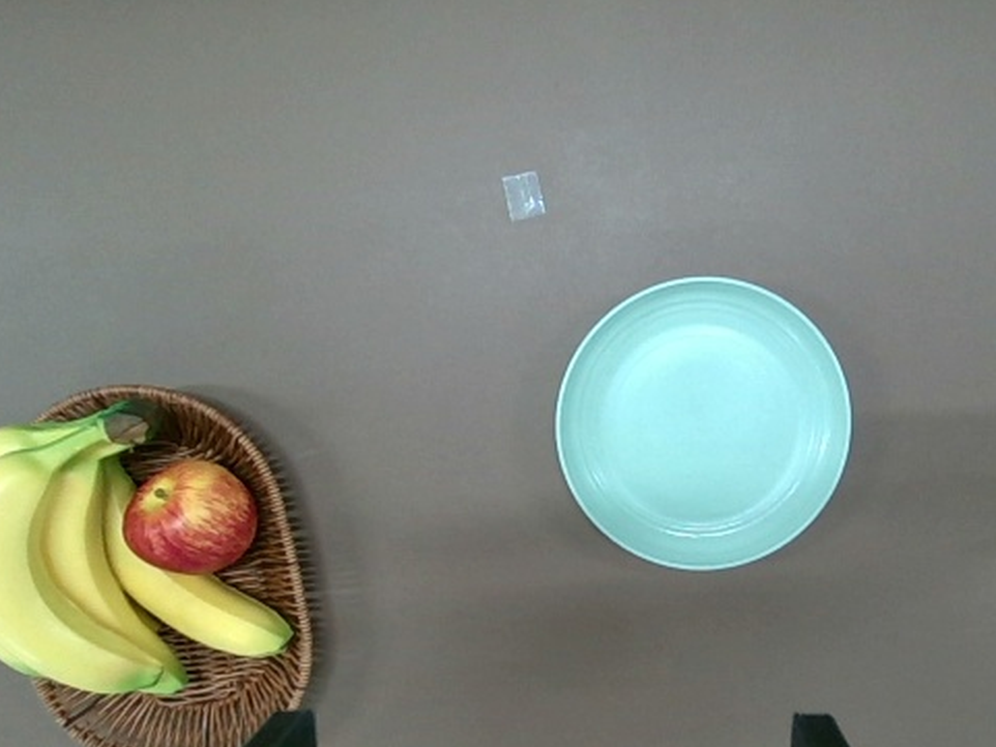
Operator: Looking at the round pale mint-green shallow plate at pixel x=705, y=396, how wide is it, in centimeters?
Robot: Probably around 19.8cm.
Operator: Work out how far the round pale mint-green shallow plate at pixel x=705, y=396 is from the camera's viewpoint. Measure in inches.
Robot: The camera is 21.9in from the round pale mint-green shallow plate at pixel x=705, y=396.
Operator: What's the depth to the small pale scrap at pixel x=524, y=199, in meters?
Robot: Around 0.546m.
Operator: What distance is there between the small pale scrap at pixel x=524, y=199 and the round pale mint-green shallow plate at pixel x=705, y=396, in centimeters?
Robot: ~18.2cm
